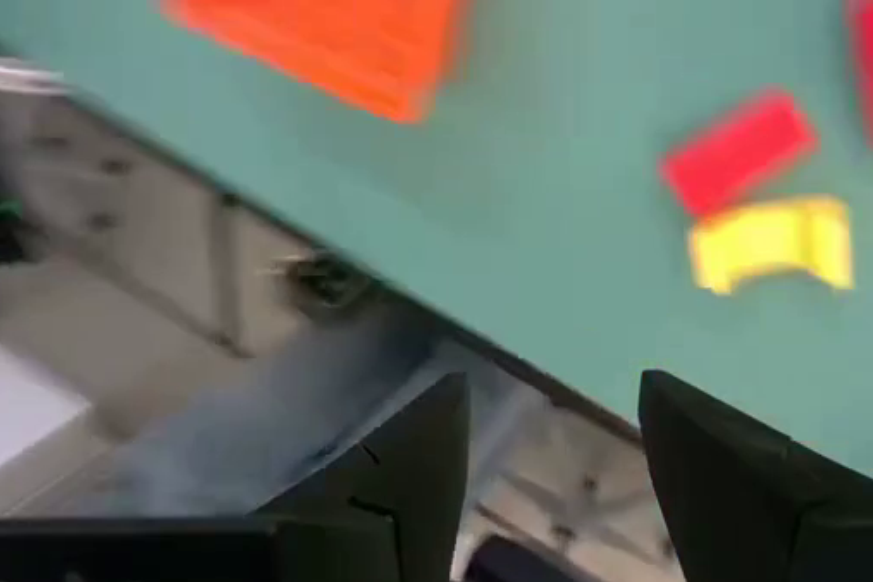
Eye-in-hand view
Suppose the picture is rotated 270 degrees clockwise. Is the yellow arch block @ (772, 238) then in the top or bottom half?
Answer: top
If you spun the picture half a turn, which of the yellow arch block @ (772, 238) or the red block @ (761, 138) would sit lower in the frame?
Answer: the red block
